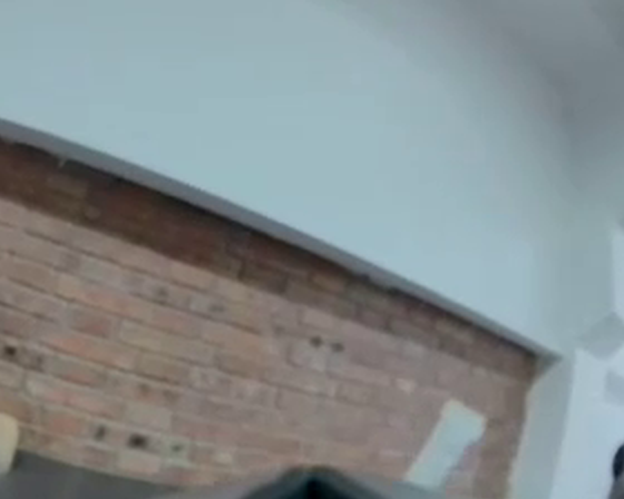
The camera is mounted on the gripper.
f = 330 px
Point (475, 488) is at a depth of 99.0 centimetres.
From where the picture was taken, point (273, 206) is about 73.4 centimetres away.
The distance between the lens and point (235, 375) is 73.7 centimetres.
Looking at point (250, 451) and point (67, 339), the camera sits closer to point (67, 339).
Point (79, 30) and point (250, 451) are 107.4 centimetres apart.
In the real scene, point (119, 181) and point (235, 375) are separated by 53.2 centimetres, point to point.
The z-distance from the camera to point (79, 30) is 62.5 centimetres.
